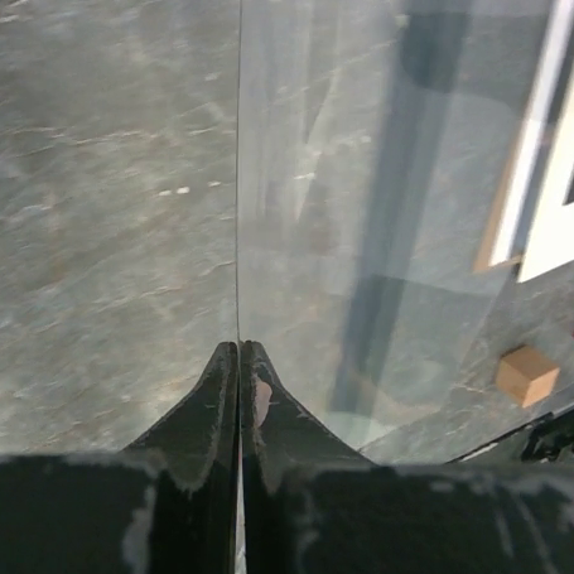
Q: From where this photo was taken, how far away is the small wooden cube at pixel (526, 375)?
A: Around 39.7 centimetres.
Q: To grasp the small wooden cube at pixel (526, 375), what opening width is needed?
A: Around 4.4 centimetres.
